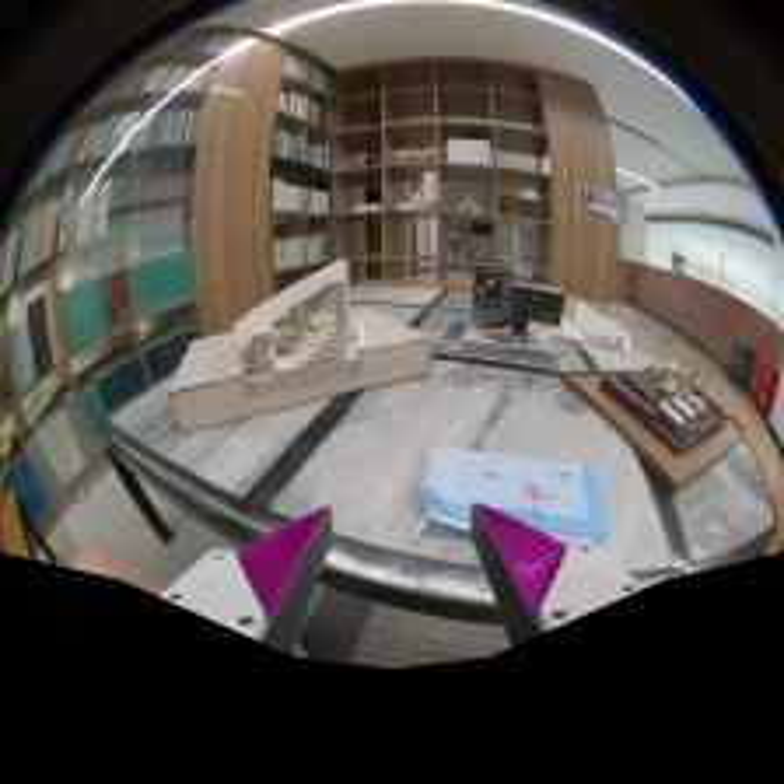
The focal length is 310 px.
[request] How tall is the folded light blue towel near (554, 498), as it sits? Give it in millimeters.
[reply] 23
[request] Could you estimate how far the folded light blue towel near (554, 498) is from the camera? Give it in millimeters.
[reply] 333
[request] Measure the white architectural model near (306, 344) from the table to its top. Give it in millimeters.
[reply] 219
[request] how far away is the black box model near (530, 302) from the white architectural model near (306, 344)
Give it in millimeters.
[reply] 620
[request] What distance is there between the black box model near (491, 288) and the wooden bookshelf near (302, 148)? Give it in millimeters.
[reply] 2411
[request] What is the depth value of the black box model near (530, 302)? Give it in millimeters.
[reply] 789
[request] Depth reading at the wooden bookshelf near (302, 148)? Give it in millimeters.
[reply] 2002
